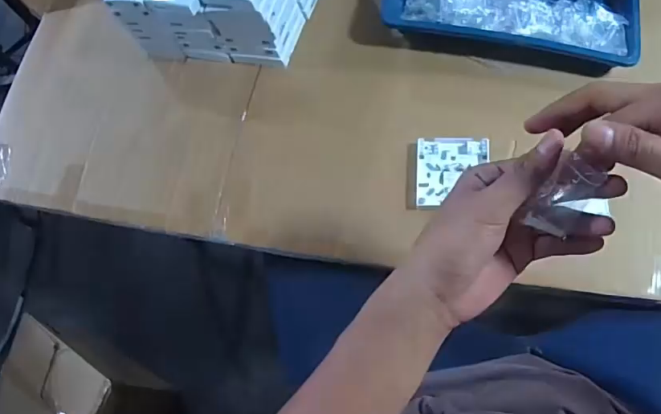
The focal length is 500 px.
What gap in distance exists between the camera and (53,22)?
84.6 cm

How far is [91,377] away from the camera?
101.5 cm

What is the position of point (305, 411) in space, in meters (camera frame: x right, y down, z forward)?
(-0.024, 0.146, 0.339)

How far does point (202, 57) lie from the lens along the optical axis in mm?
716

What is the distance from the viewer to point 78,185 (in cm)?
70.3

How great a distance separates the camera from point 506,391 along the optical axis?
0.382 m

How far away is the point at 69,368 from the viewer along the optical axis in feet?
3.396

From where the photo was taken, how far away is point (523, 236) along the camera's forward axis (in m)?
0.329

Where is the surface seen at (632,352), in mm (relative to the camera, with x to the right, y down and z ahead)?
(331, 164, 461)

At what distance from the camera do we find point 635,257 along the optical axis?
0.497 m

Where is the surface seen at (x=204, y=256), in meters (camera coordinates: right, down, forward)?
(-0.380, 0.140, 1.438)

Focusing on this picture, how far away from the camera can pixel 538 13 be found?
0.585 metres
